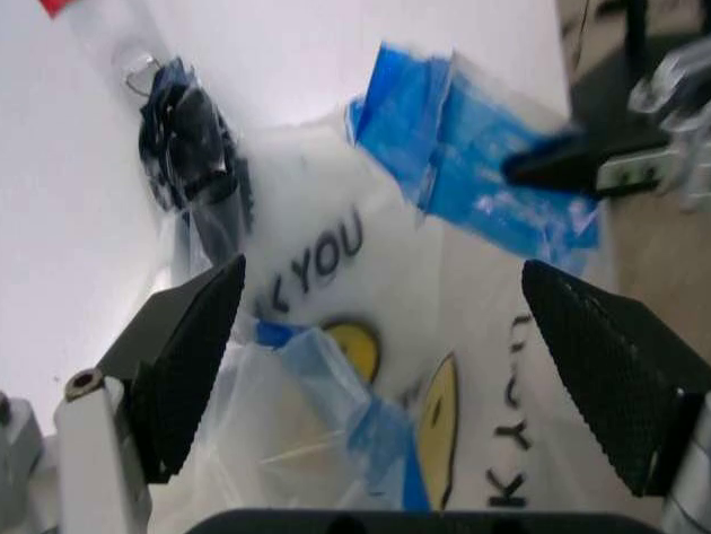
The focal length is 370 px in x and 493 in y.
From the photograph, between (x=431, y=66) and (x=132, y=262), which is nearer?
(x=431, y=66)

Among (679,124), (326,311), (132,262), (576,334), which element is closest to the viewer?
(576,334)

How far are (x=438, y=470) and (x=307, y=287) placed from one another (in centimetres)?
21.8

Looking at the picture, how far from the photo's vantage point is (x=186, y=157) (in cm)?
21.7

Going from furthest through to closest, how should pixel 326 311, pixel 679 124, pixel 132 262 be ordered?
1. pixel 326 311
2. pixel 132 262
3. pixel 679 124

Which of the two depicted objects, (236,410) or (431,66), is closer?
(431,66)

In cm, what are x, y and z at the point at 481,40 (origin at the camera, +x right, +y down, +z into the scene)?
(14.0, -19.0, 40.7)

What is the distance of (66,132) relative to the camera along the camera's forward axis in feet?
0.692

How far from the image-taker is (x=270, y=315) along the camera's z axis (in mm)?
278

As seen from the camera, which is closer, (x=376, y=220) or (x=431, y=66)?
(x=431, y=66)

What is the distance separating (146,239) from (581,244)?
0.852 ft

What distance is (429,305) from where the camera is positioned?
1.157 feet

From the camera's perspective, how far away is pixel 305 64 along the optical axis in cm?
29.2

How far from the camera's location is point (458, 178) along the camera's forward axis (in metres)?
0.183

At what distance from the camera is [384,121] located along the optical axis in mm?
194

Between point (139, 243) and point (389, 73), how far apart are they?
179 mm

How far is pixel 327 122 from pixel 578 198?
0.194 meters

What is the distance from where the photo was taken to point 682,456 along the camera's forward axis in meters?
0.073

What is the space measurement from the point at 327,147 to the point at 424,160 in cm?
12.8

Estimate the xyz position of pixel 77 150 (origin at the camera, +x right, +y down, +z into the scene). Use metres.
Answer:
(-0.166, -0.052, 0.215)

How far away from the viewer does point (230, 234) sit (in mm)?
246

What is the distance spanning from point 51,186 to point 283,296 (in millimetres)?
152

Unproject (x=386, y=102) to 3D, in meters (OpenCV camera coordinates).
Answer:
(0.017, -0.065, 0.194)
